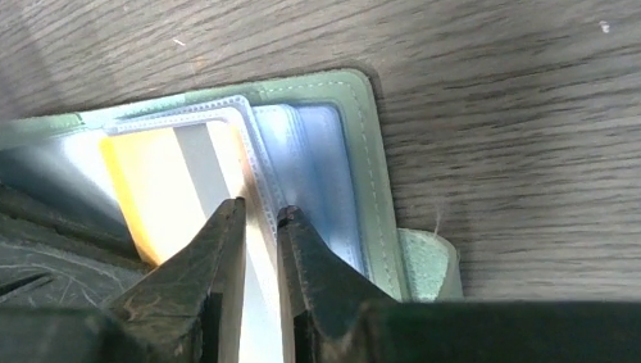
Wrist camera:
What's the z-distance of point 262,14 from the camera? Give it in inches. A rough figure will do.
5
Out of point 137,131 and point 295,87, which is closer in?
point 295,87
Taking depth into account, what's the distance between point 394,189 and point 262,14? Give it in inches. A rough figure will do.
2
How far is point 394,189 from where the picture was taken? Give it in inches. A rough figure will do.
5
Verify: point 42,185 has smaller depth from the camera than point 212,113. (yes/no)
no
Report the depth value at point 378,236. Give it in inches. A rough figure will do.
6
